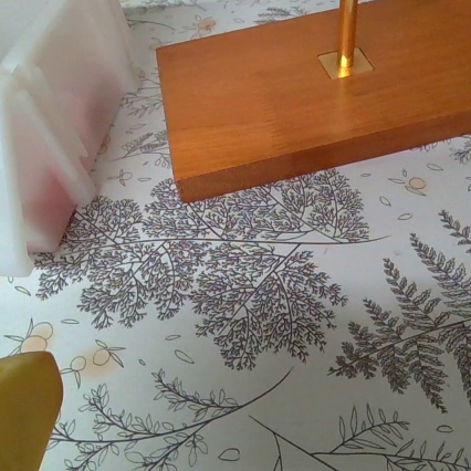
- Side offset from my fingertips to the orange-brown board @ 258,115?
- 0.2 in left
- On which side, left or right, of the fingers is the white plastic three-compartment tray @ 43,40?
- left
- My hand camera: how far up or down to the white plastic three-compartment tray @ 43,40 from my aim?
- 2.3 in up
